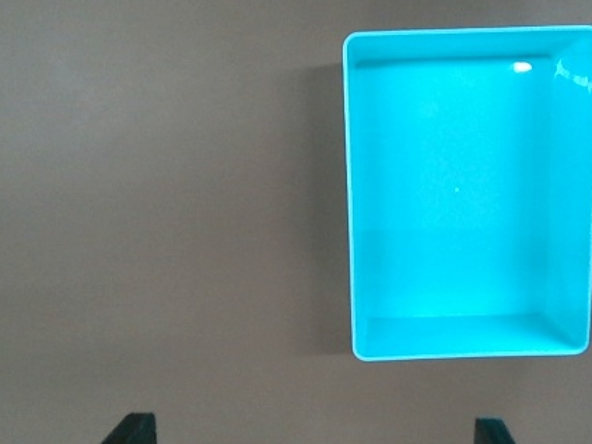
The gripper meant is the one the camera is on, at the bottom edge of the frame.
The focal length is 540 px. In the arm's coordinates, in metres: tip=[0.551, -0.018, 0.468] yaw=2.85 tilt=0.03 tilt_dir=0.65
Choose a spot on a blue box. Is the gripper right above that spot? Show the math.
Blue box: at (472, 338)
Spot straight below the gripper: (349, 237)
Gap right in the image ≈ 0.130 m
Gap up in the image ≈ -0.116 m
Image right, in the arm's axes = (cos(yaw), sin(yaw)) = (cos(2.85), sin(2.85)) = (-0.958, 0.287)
Image up, in the arm's axes = (-sin(yaw), cos(yaw)) = (-0.287, -0.958)
Move = gap right × image right + gap up × image up = 0.130 × (-0.958, 0.287) + (-0.116) × (-0.287, -0.958) = (-0.091, 0.148) m
Target = tip + move = (0.551, -0.018) + (-0.091, 0.148) = (0.460, 0.130) m
Distance to move = √((-0.091)² + 0.148²) = 0.174 m
Lined up (within 0.02 m)? 0.174 ≥ 0.02, so no
